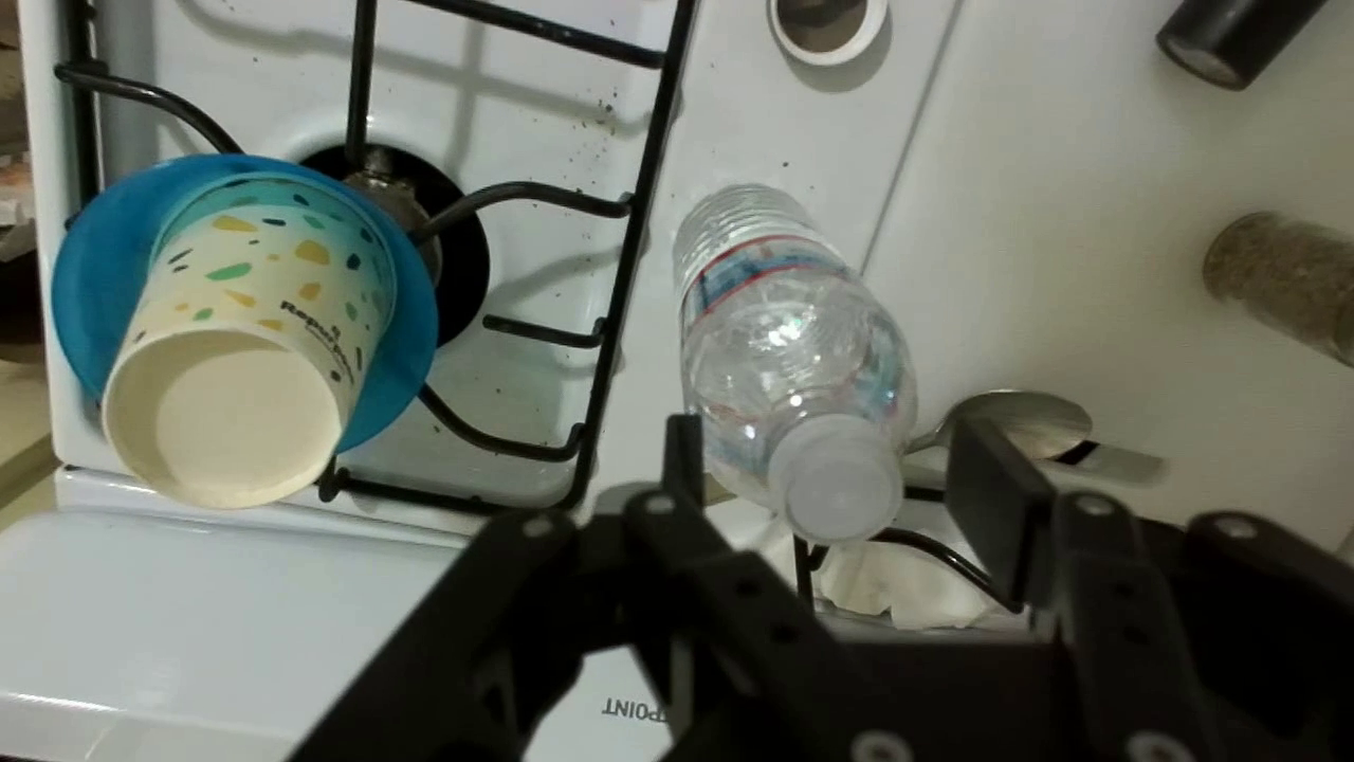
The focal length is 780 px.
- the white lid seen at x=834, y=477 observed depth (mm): 169
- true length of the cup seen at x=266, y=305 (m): 0.115
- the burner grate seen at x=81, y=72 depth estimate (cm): 28.2
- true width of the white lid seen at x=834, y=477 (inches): 1.1
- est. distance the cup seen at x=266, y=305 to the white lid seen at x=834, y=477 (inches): 6.5
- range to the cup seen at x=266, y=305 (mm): 219
